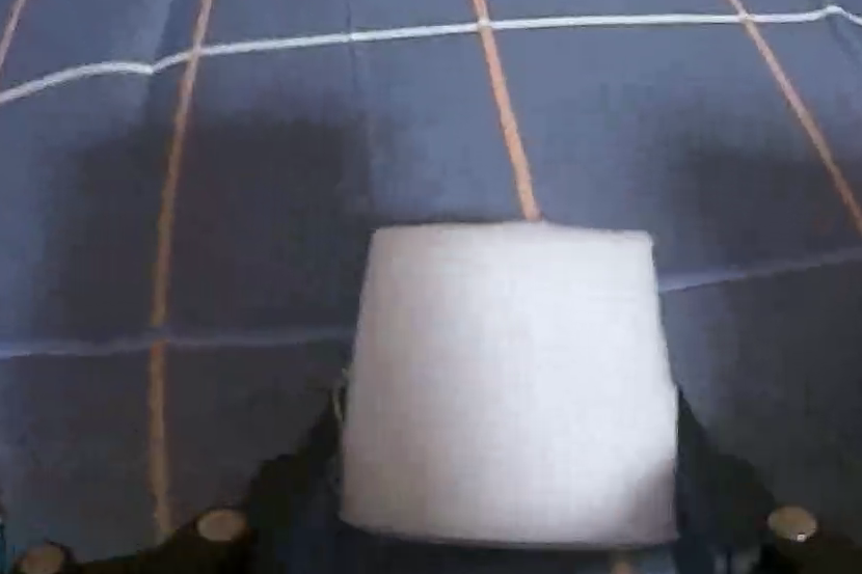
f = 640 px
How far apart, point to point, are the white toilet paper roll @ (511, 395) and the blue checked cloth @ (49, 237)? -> 133 mm.
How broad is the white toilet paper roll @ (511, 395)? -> 54 mm.
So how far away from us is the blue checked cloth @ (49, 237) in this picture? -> 139 mm.
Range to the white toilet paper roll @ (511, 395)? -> 100 mm.
